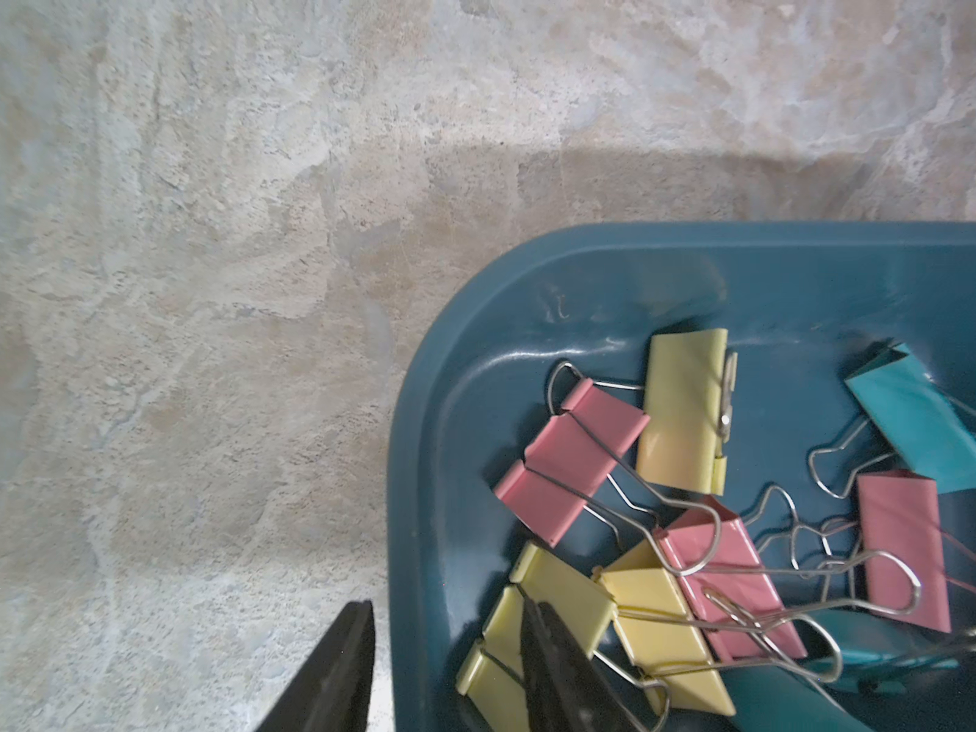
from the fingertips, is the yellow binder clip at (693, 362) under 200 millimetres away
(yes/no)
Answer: Yes
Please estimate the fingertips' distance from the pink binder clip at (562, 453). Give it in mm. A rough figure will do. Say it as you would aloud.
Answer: Fifty-seven millimetres
